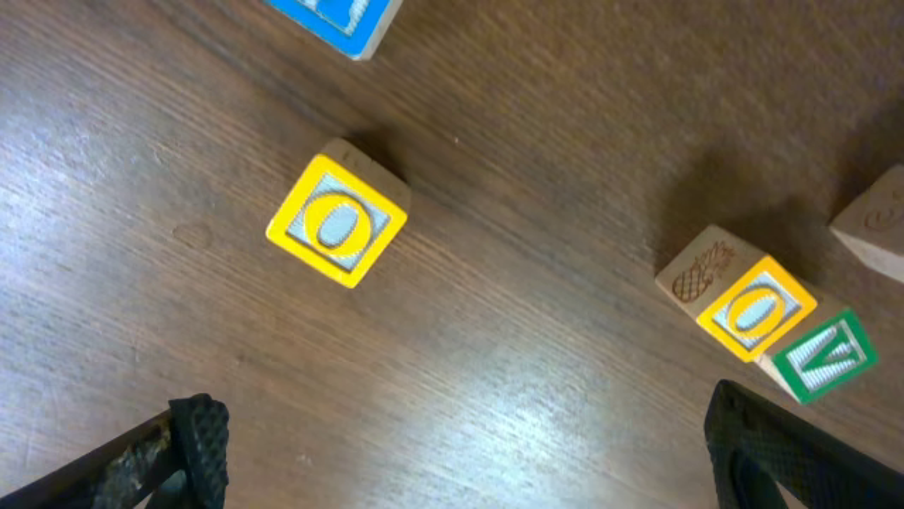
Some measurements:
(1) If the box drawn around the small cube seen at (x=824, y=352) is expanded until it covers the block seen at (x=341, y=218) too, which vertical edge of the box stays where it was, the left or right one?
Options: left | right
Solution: right
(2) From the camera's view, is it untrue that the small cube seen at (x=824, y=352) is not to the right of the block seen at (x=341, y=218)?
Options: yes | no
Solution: yes
